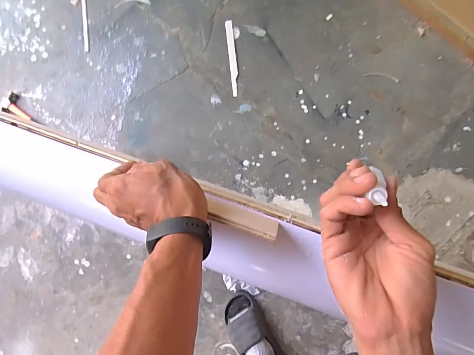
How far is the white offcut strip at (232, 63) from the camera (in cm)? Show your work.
Edge pixels: (228, 20), (236, 96)
Actual size ≈ 25.4 cm
Apparent size = √((236 - 228)² + (96 - 20)²) = 76 px
Focal length ≈ 300 px
Depth = focal length × actual size / apparent size = 300 × 25.4 / 76 = 100.3 cm
